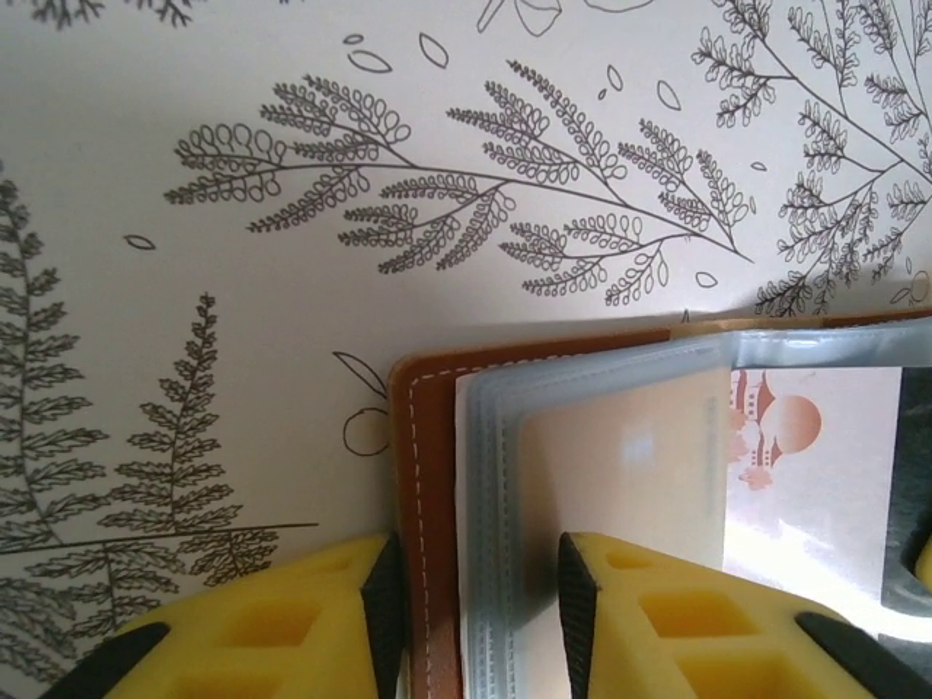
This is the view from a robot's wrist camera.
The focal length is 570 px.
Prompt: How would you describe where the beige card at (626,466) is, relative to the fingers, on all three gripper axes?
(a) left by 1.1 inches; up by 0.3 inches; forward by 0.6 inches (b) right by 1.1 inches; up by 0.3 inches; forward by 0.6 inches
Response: b

